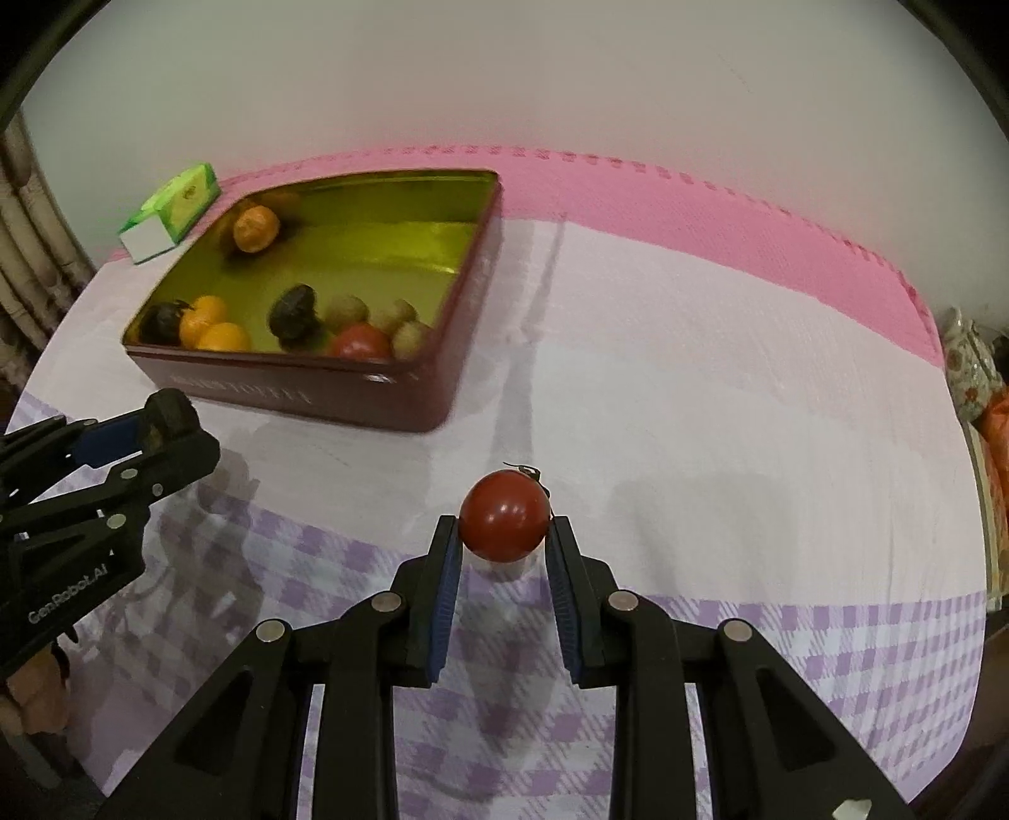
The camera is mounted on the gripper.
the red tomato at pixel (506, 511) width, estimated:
26mm
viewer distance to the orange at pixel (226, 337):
180mm
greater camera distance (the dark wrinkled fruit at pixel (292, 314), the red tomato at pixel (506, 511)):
the dark wrinkled fruit
